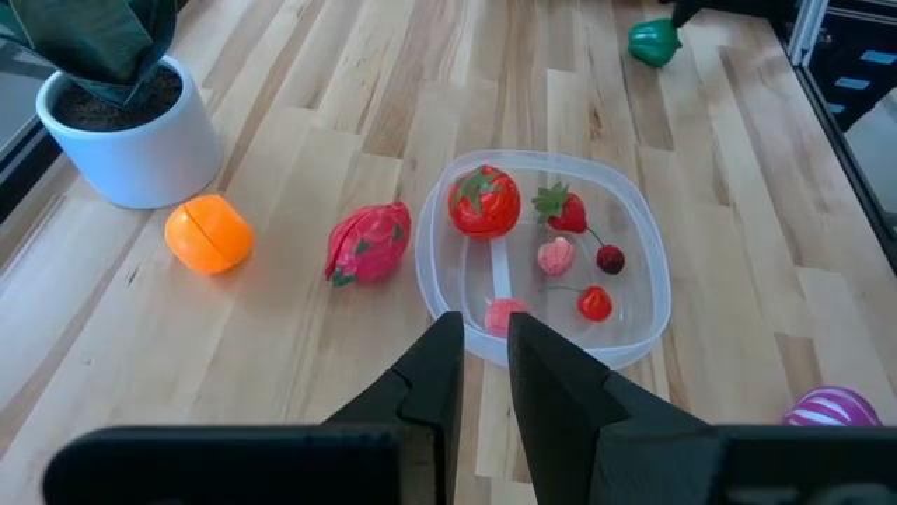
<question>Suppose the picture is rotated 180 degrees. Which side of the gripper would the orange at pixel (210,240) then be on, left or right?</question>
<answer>right</answer>
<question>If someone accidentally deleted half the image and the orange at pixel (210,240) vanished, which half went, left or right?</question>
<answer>left</answer>
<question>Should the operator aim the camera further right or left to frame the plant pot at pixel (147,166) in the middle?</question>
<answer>left</answer>
